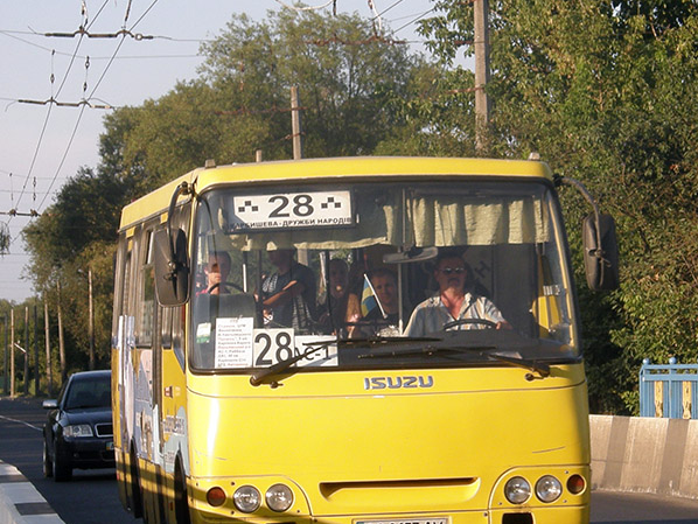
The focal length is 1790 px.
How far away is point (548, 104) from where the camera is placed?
5067 cm

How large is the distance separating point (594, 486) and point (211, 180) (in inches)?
507

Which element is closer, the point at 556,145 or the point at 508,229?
the point at 508,229

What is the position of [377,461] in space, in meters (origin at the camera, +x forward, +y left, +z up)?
(10.12, -0.16, -1.13)

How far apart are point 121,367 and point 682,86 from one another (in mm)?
30688

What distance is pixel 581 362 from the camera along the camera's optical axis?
10.7 meters

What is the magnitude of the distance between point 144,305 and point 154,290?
1.36 meters

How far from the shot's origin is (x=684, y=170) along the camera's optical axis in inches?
1471

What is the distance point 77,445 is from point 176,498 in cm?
1470

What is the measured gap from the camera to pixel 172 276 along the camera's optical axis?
418 inches

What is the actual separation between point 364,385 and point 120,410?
207 inches

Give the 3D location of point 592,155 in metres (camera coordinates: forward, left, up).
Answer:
(39.67, -5.43, 2.37)

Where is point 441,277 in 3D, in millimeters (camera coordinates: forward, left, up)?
(10450, -542, -89)

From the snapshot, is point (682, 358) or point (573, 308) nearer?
point (573, 308)

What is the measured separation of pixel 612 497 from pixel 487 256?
9.96 m

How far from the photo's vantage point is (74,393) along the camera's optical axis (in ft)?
89.4

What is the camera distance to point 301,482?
1013cm

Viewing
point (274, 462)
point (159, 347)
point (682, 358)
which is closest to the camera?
point (274, 462)

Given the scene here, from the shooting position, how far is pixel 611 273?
33.6ft

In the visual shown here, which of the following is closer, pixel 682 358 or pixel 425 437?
pixel 425 437

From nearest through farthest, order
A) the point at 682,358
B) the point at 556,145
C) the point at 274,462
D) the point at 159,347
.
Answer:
1. the point at 274,462
2. the point at 159,347
3. the point at 682,358
4. the point at 556,145

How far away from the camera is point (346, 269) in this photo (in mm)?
10455

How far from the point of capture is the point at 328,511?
1013 centimetres
